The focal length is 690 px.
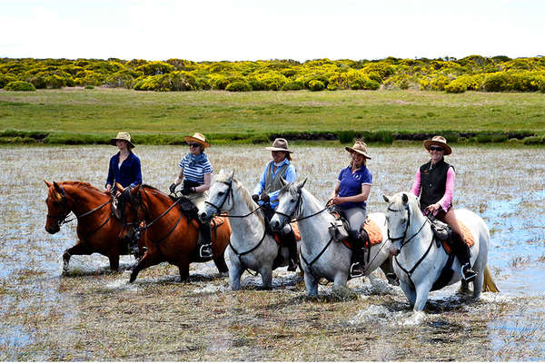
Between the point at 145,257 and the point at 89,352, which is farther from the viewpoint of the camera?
the point at 145,257

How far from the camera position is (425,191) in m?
9.75

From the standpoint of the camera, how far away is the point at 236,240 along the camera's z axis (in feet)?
34.9

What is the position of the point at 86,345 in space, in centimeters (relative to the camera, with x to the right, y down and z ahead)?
(-221, 195, 820)

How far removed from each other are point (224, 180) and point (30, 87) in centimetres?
6943

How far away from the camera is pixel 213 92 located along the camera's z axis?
73.8 m

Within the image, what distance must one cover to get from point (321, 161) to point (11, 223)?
17.3 metres

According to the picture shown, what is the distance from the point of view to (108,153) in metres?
36.8

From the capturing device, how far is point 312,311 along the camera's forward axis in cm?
966

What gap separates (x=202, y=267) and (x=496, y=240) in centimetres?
680

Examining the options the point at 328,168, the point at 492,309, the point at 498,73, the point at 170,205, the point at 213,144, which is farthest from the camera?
the point at 498,73

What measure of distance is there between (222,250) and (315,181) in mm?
13333

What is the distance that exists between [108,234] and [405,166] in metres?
20.1

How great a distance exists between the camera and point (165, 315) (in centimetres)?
959

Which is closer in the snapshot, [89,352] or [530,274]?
[89,352]

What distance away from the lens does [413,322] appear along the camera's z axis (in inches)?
353

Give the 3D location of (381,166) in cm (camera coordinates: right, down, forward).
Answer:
(481, -66, 3027)

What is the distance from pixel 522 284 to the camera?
1184 centimetres

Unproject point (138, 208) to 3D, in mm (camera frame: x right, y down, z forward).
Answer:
(-2159, 432, 11109)

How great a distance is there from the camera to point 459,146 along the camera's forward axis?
131ft

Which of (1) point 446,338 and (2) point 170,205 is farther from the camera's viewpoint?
(2) point 170,205

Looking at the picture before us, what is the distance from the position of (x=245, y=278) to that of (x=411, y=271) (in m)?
4.09

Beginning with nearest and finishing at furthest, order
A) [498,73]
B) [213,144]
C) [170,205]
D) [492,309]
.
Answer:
[492,309] → [170,205] → [213,144] → [498,73]
